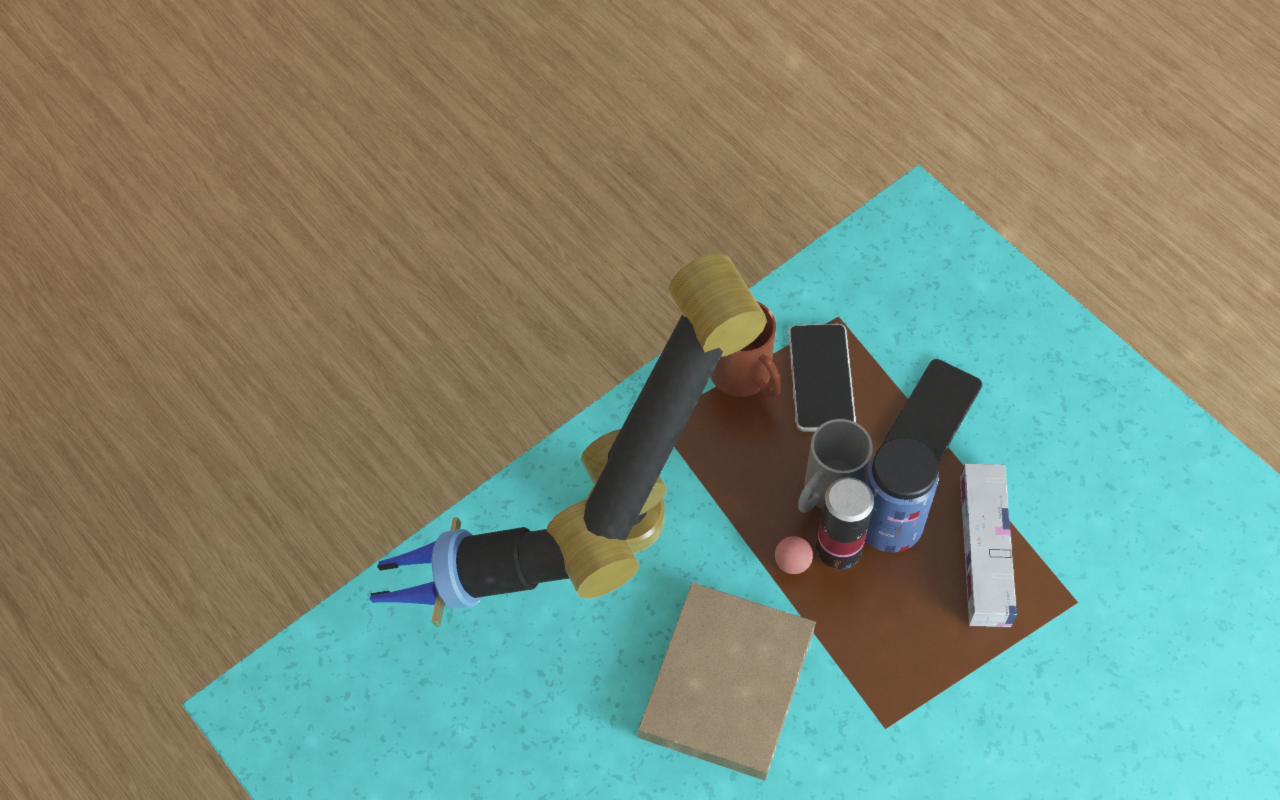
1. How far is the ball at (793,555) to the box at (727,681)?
Measured point to point, the ball at (793,555) and the box at (727,681) are 0.16 m apart.
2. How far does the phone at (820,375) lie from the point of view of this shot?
The phone at (820,375) lies at roughly 2.07 m from the camera.
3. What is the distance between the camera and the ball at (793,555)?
The camera is separated from the ball at (793,555) by 1.92 m.
